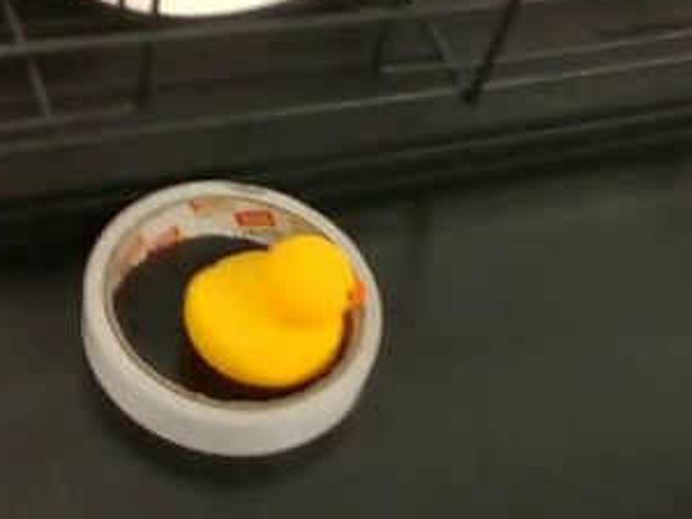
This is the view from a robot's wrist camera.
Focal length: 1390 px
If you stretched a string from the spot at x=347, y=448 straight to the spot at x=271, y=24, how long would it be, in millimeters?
The spot at x=347, y=448 and the spot at x=271, y=24 sit about 158 millimeters from each other.
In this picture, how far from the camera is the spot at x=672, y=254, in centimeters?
The spot at x=672, y=254 lies at roughly 54.0 centimeters from the camera.
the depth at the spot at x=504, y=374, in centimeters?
The range from the camera to the spot at x=504, y=374 is 48.6 centimeters.
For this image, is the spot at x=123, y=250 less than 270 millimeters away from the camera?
nope
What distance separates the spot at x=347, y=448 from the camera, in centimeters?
Relative to the camera, the spot at x=347, y=448 sits at a depth of 45.5 centimeters.
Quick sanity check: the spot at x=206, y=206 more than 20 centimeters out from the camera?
yep
